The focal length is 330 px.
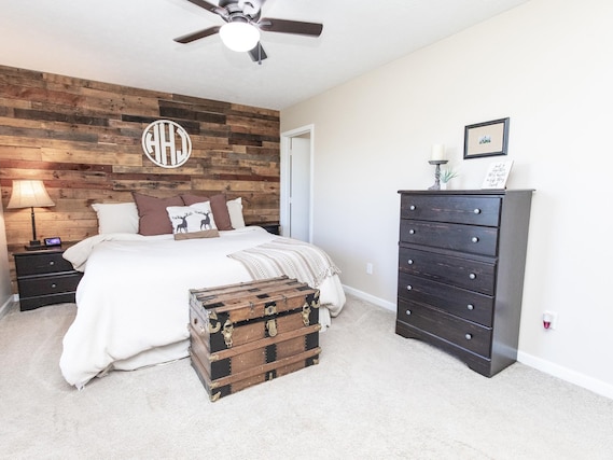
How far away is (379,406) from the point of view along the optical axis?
176cm

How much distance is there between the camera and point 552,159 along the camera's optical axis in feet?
6.84

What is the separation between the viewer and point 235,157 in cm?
450

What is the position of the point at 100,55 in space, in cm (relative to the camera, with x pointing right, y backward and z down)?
(-184, -283, -156)

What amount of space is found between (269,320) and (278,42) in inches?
85.5

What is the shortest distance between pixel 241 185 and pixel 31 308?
2710 millimetres

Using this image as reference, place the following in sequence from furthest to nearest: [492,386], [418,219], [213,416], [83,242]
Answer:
[83,242]
[418,219]
[492,386]
[213,416]

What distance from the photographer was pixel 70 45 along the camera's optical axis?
2634 mm

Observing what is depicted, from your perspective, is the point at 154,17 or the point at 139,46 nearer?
the point at 154,17

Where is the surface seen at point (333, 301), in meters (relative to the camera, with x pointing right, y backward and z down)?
(0.23, -2.81, 0.61)

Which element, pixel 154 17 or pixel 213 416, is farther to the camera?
pixel 154 17

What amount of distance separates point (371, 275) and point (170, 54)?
2.82m

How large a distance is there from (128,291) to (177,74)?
2425 mm

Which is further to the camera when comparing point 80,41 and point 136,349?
point 80,41

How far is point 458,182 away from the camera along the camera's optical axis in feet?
8.56

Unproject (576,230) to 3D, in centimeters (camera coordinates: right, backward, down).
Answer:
(160, -200, 0)

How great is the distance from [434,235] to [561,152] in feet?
2.86

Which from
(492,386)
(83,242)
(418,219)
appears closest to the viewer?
(492,386)

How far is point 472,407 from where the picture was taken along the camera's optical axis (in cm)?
177

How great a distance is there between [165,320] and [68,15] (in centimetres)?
219

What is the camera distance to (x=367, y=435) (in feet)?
5.07

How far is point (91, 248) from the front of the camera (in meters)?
3.02

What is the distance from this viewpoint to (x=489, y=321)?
2.03m
